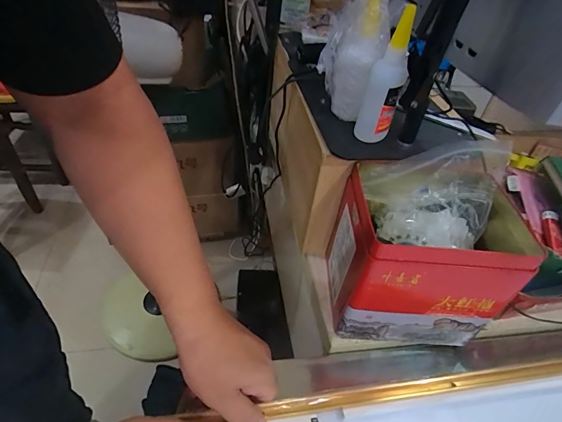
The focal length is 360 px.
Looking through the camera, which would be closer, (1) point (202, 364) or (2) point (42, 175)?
(1) point (202, 364)

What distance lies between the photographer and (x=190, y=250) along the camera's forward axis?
33.3cm

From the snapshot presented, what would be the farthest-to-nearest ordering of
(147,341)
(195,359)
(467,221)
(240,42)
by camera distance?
(147,341) → (240,42) → (467,221) → (195,359)

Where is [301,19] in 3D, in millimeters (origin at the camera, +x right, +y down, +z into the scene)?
(41, -393, 750)

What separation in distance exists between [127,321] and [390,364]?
3.456 feet

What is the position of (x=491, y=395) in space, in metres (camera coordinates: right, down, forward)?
(0.235, 0.207, 0.404)

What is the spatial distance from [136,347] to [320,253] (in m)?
0.916

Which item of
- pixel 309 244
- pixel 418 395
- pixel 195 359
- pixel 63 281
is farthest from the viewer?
pixel 63 281

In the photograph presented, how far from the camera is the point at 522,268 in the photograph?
0.354m

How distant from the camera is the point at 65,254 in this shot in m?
1.568

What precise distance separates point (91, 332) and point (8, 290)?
0.770 m

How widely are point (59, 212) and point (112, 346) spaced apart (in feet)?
2.612

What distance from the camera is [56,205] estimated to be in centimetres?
165.4

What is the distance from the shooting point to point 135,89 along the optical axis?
0.313m

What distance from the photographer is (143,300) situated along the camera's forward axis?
1283 mm

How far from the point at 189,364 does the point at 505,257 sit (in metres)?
0.308

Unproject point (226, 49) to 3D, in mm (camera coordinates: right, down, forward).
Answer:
(-156, -461, 1032)

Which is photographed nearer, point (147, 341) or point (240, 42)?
point (240, 42)

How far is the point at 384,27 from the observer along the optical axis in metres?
0.388

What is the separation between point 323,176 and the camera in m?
0.447

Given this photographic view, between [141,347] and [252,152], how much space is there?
747 mm

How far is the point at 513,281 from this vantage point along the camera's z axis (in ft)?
1.208

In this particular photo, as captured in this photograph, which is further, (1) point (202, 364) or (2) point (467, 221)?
(2) point (467, 221)
